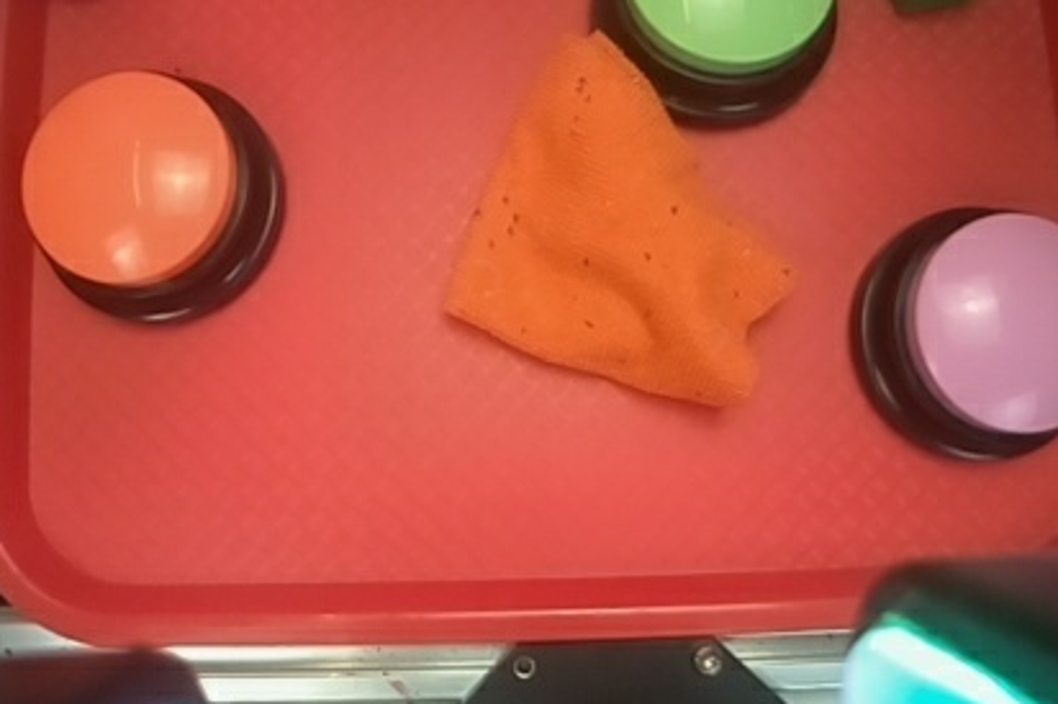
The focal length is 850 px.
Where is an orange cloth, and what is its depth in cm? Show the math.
Position in the image: (615, 240)
Opposite edges: (495, 163), (788, 295)
Apparent span = sqrt((788 - 495)^2 + (295 - 163)^2) = 321 px
Real span: about 10.9 cm
Depth = focal length * real span / apparent span = 850 * 10.9 / 321 = 28.9 cm
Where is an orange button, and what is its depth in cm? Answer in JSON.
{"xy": [134, 181], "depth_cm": 25.4}
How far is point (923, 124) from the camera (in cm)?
30.1
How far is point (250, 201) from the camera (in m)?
0.271
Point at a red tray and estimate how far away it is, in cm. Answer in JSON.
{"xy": [540, 540], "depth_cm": 28.5}
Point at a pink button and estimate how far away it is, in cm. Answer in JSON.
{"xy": [1018, 317], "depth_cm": 25.8}
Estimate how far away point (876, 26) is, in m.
0.303
